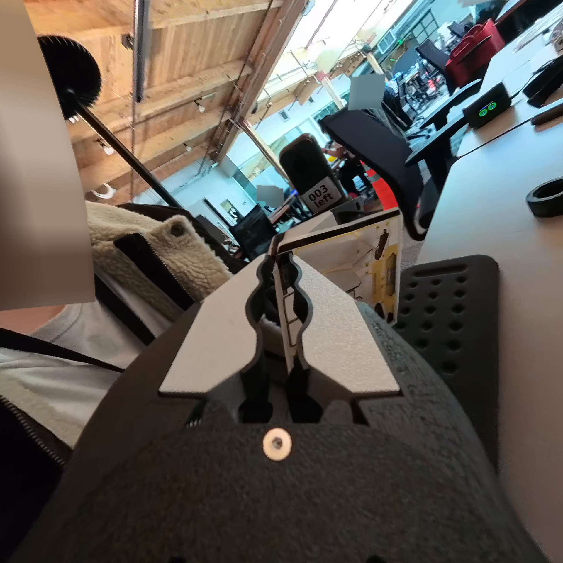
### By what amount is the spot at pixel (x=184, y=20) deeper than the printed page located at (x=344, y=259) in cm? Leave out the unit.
265.0

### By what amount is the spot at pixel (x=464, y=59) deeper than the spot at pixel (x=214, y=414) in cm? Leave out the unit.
198.6

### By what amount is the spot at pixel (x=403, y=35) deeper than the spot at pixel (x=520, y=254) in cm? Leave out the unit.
411.3

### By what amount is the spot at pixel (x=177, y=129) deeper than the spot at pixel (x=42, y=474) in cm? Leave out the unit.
470.6

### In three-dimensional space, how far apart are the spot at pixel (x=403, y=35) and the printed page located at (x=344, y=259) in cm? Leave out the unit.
655.0

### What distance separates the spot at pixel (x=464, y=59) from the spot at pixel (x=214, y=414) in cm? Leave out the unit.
321.3

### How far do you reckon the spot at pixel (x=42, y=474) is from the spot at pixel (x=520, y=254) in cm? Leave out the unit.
44.6

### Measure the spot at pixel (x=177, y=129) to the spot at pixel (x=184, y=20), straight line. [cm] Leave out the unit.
226.5

